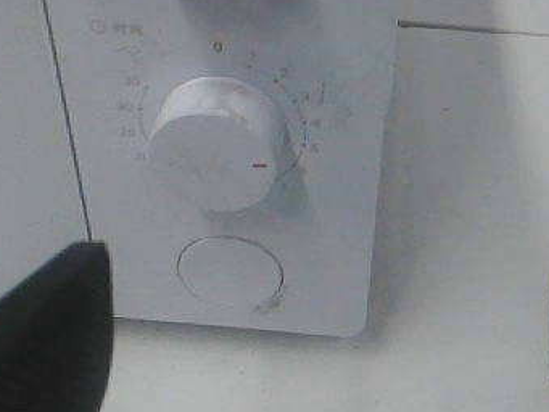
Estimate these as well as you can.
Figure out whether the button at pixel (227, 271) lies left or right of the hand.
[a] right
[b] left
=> [b]
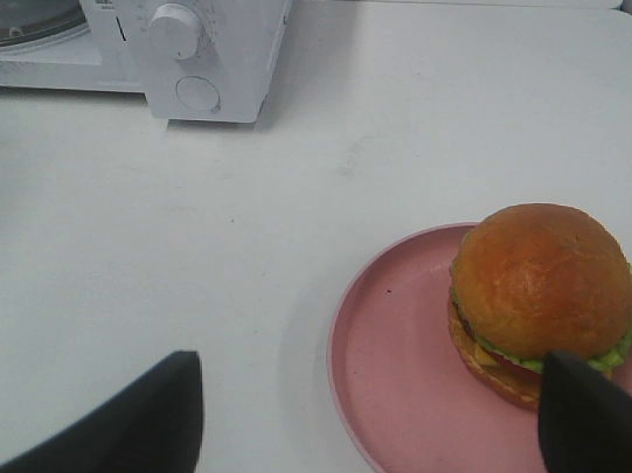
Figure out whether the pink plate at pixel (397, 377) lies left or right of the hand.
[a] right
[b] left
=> [a]
